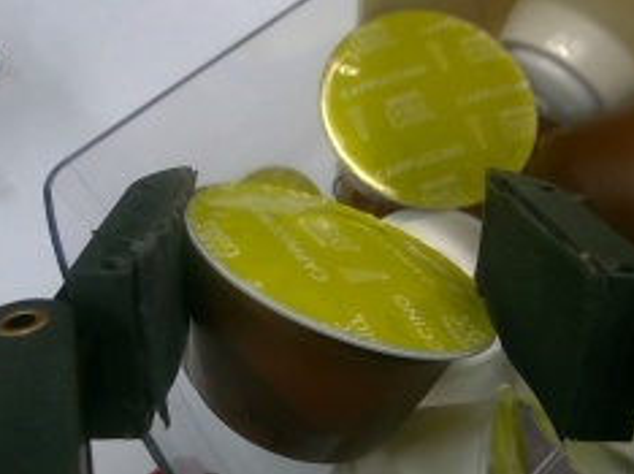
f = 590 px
Input: Give me the width of the yellow-green foil lid @ (x=426, y=93), please. Measure in inches.
Output: 2.0 inches
Input: Estimate the distance between the camera and the yellow-green foil lid @ (x=426, y=93). Measure in inches.
Output: 5.4 inches
